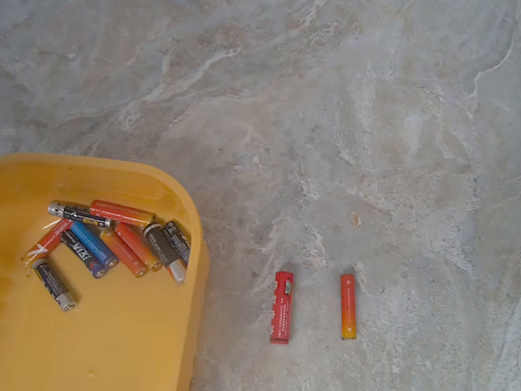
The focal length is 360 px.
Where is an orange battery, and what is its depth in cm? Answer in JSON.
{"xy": [105, 209], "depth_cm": 27.7}
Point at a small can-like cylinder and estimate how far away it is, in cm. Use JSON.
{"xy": [44, 269], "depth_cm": 27.4}
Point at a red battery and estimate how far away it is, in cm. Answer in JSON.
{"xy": [282, 294], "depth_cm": 26.3}
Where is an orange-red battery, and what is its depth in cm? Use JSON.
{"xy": [347, 277], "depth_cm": 27.0}
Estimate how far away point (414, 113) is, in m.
0.314
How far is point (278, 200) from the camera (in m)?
0.295
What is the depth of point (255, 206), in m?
0.294
